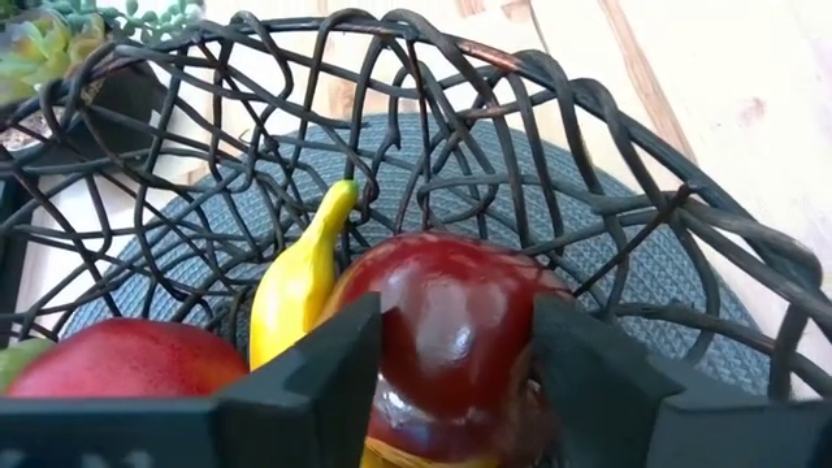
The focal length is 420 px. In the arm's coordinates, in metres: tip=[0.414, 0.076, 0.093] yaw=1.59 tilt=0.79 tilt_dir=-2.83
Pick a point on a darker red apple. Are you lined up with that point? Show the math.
Darker red apple: at (449, 299)
Spot straight below the gripper: (458, 311)
Gap right in the image ≈ 0.000 m
Gap up in the image ≈ -0.001 m
Image right, in the arm's axes = (cos(yaw), sin(yaw)) = (cos(1.59), sin(1.59)) = (-0.019, 1.000)
Image up, in the arm's axes = (-sin(yaw), cos(yaw)) = (-1.000, -0.019)
Move = gap right × image right + gap up × image up = 0.000 × (-0.019, 1.000) + (-0.001) × (-1.000, -0.019) = (0.001, 0.000) m
Goal = tip + move = (0.414, 0.076) + (0.001, 0.000) = (0.415, 0.076) m
Distance to move = √(0.001² + 0.000²) = 0.001 m
Lined up (within 0.02 m)? 0.001 < 0.02, so yes
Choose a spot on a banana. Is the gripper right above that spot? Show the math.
Banana: at (297, 278)
Spot straight below the gripper: (458, 311)
Gap right in the image ≈ -0.051 m
Gap up in the image ≈ 0.013 m
Image right, in the arm's axes = (cos(yaw), sin(yaw)) = (cos(1.59), sin(1.59)) = (-0.019, 1.000)
Image up, in the arm's axes = (-sin(yaw), cos(yaw)) = (-1.000, -0.019)
Move = gap right × image right + gap up × image up = -0.051 × (-0.019, 1.000) + 0.013 × (-1.000, -0.019) = (-0.012, -0.051) m
Goal = tip + move = (0.414, 0.076) + (-0.012, -0.051) = (0.402, 0.025) m
Distance to move = √((-0.012)² + (-0.051)²) = 0.052 m
Lined up (within 0.02 m)? 0.052 ≥ 0.02, so no
